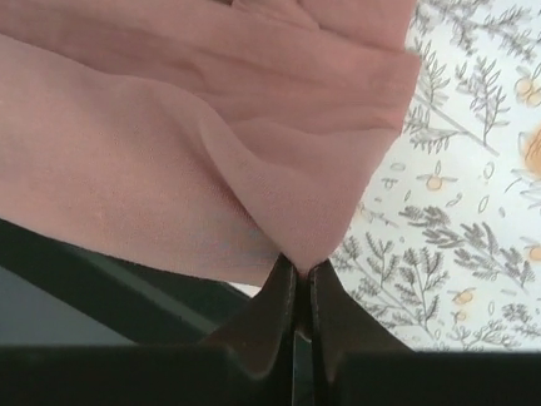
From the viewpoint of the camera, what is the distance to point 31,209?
0.169 meters

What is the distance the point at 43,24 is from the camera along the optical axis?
0.273 metres

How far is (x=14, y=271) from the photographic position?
430 mm

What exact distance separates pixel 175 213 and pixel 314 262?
0.049 meters

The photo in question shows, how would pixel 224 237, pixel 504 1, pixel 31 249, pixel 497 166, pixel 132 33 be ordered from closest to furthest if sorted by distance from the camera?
1. pixel 224 237
2. pixel 504 1
3. pixel 132 33
4. pixel 497 166
5. pixel 31 249

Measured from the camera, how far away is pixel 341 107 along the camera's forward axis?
0.811 feet

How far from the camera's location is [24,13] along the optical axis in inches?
10.80

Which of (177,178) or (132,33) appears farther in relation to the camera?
(132,33)

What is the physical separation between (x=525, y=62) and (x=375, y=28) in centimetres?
8.5

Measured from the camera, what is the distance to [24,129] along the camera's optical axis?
0.167 m

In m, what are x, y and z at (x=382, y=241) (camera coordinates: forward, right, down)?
(0.335, 0.077, 0.026)

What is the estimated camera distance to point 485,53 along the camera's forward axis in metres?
0.253

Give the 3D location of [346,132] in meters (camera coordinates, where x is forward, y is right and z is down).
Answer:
(0.235, 0.037, -0.034)

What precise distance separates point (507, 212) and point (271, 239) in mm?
217

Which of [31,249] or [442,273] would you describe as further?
[31,249]

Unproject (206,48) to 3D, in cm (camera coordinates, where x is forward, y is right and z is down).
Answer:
(25.7, -3.3, -8.0)

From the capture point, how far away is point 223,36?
255 millimetres

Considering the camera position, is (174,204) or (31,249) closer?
(174,204)

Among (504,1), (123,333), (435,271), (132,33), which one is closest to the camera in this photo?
(504,1)

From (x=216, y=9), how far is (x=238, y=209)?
0.142 meters

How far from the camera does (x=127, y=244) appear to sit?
6.38 inches

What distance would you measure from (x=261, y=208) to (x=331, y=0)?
14.7cm

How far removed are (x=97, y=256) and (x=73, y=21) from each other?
193mm
